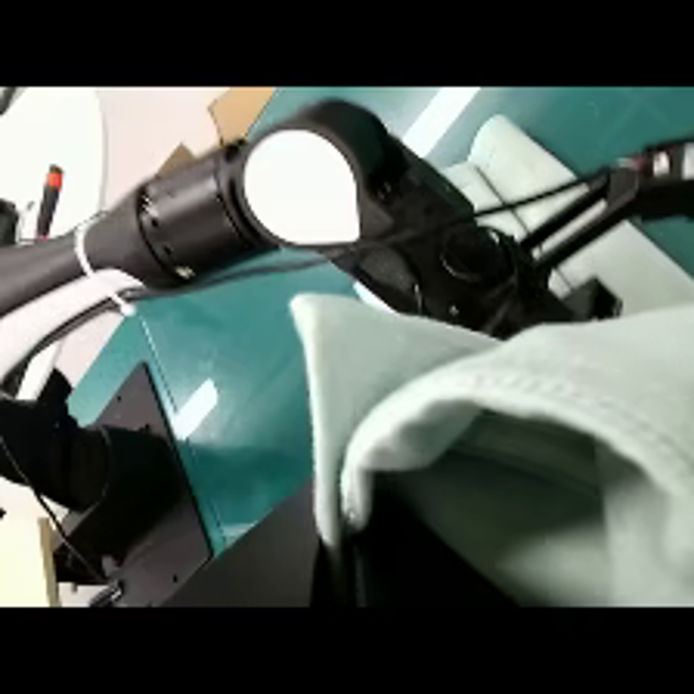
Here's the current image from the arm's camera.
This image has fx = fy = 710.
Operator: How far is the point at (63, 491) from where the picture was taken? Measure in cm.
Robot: 68.0
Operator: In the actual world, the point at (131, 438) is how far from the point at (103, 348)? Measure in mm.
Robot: 208
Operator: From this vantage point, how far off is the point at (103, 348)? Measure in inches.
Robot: 35.1
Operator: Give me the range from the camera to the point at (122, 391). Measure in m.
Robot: 0.828
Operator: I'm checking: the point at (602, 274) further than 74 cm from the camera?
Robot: No.
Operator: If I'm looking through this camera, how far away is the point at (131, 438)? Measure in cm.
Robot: 72.7
